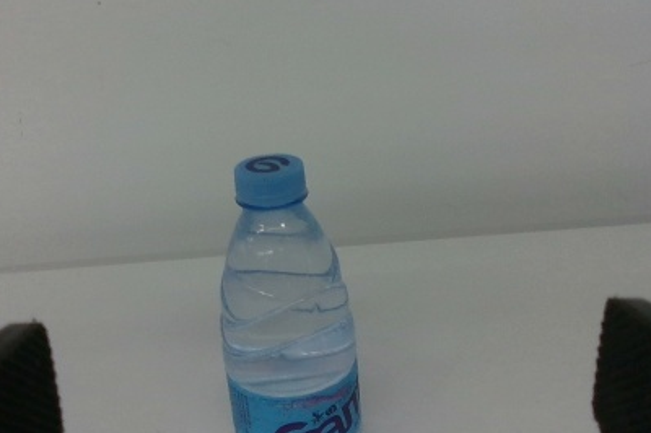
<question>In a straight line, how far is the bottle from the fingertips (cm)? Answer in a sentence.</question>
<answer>The separation between the fingertips and the bottle measures 20.2 cm.</answer>
